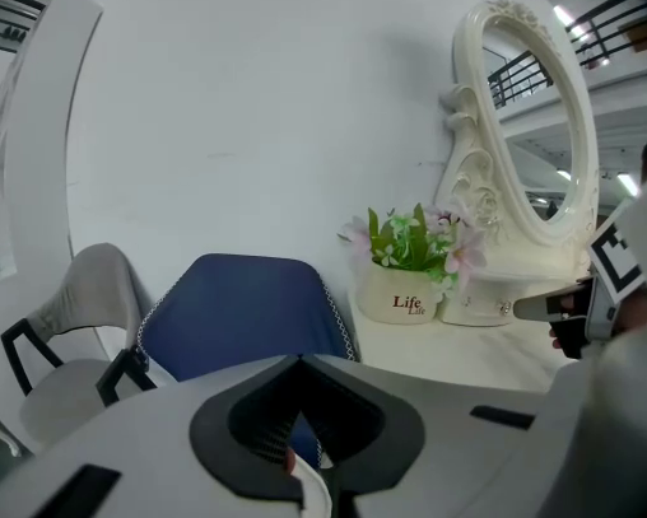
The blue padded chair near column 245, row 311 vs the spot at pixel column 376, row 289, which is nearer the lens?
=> The spot at pixel column 376, row 289
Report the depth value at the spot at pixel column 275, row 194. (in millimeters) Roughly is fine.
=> Approx. 357 millimetres
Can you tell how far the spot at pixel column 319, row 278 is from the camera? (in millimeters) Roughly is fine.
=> Approx. 378 millimetres
